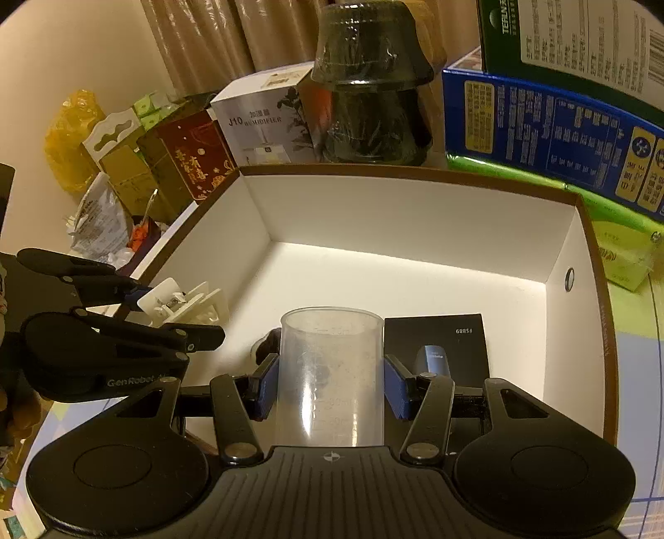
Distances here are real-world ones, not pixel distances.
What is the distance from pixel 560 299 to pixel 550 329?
31mm

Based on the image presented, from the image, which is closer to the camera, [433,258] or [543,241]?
[543,241]

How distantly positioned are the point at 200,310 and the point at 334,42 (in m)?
0.258

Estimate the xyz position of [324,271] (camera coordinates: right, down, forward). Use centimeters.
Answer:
(-0.8, -1.7, 34.4)

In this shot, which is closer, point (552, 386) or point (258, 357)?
point (552, 386)

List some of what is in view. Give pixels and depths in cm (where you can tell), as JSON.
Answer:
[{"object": "white box", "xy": [415, 207], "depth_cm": 26.8}, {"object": "clear measuring cup", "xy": [329, 372]}]

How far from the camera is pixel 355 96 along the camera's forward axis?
0.271 m

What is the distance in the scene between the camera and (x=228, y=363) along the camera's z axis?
0.975ft

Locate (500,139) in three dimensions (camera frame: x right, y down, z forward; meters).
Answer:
(0.159, -0.139, 0.237)

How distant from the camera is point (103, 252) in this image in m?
0.885

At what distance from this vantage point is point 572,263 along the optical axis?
0.641 feet

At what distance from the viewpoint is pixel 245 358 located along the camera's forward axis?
0.974ft

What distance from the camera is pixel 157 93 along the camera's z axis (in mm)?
957

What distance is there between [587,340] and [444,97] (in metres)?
0.238

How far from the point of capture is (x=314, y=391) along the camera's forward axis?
11.6 cm

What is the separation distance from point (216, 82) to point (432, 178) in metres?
1.658

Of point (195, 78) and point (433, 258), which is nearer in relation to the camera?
point (433, 258)

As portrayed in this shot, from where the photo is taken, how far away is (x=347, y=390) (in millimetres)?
116
